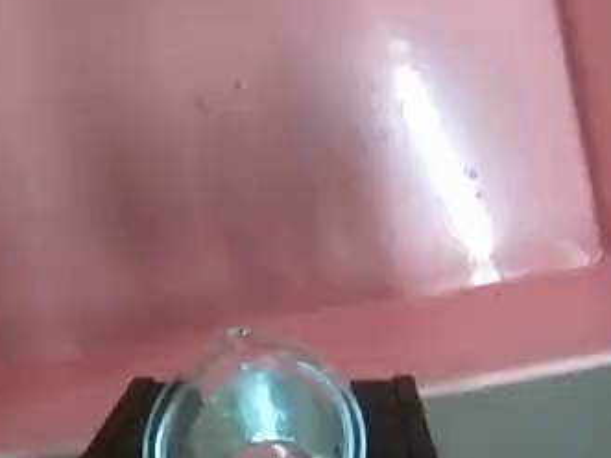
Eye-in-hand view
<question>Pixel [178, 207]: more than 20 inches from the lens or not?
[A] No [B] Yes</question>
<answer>[A]</answer>
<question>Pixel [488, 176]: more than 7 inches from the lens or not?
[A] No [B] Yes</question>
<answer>[B]</answer>
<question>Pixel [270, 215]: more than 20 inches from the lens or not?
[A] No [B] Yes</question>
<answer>[A]</answer>
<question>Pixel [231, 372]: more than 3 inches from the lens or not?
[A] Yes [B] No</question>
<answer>[A]</answer>
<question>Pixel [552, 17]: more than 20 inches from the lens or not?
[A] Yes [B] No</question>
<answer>[B]</answer>
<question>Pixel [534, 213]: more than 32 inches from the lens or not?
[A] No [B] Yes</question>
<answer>[A]</answer>
